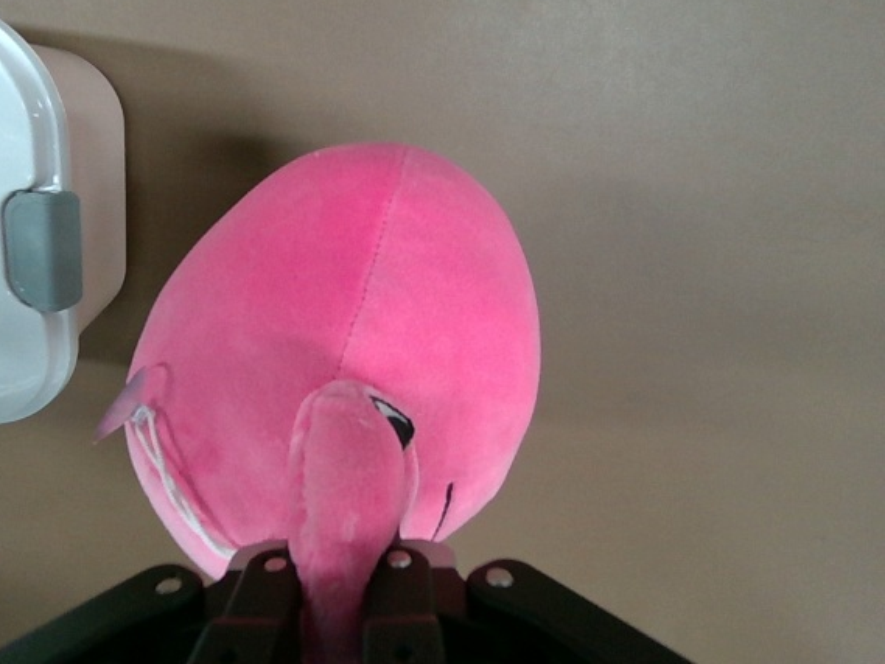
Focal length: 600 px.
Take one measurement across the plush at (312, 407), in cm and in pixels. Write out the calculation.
Real size ≈ 14.2 cm
Edges: (188, 553), (491, 198)
Size in the image = √((491 - 188)² + (553 - 198)²) = 467 px
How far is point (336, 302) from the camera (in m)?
0.161
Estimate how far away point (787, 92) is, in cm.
42.1
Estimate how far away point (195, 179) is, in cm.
45.5
